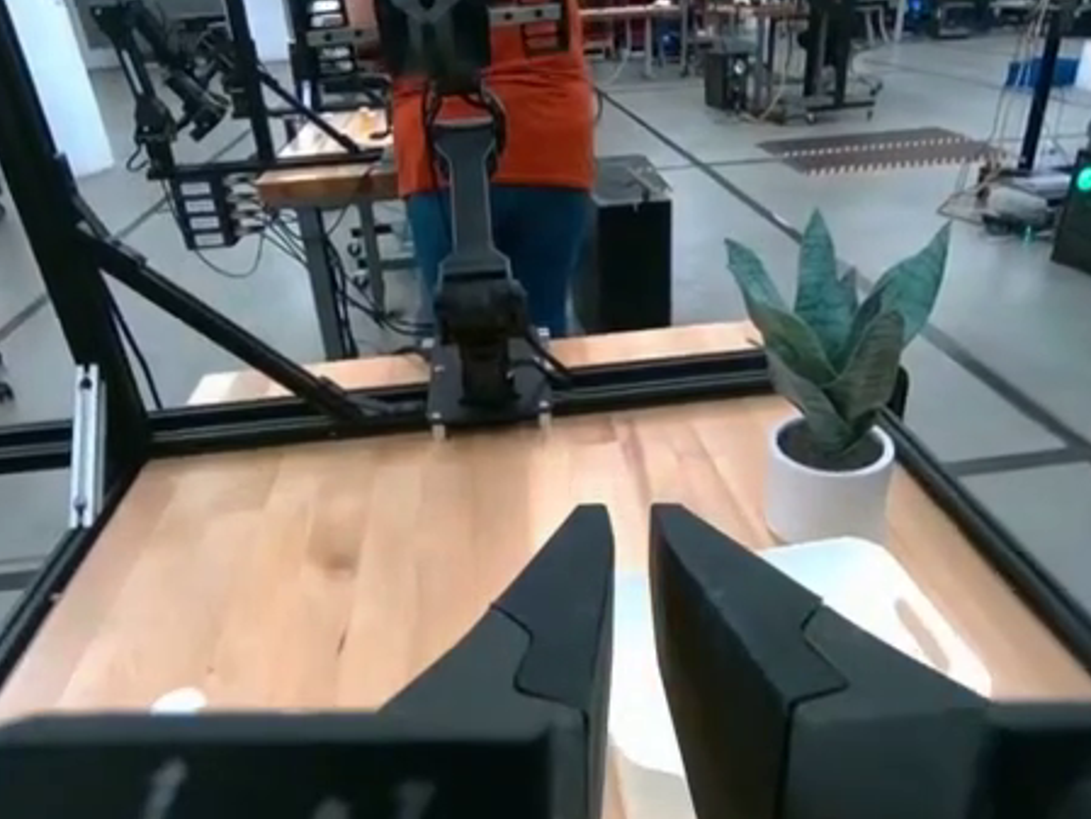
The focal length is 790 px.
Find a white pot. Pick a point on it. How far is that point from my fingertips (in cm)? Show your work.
Where the fingertips would meet: at (640, 535), depth ~ 10.9 cm
White pot: at (824, 504), depth ~ 58.7 cm
Ahead = object depth - fingertip depth = 58.7 - 10.9 = 47.8 cm
Right of the fingertips ~ 18.4 cm
Down from the fingertips ~ 5.8 cm
Total distance = sqrt(ahead**2 + right**2 + down**2) = sqrt(47.8**2 + 18.4**2 + 5.8**2) = 51.5 cm
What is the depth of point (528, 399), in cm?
80.1
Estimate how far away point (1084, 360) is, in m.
2.658
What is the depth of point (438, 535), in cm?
65.3
